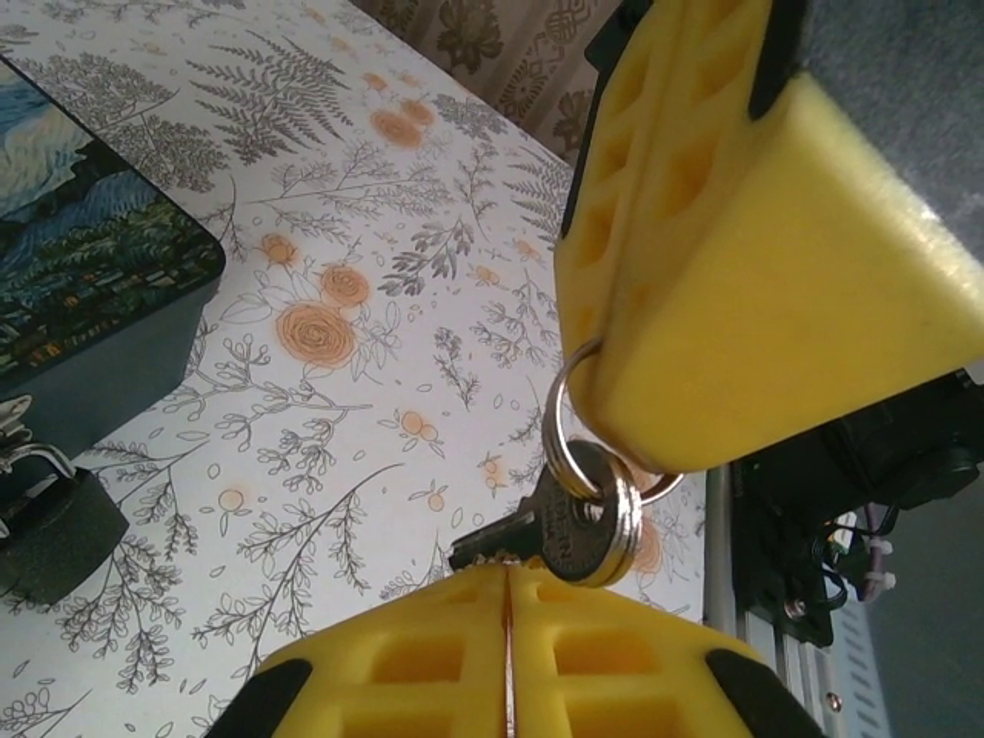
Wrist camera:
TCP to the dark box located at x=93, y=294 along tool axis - 93 millimeters
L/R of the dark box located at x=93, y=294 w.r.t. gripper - left
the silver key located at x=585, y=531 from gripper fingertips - 30 millimeters
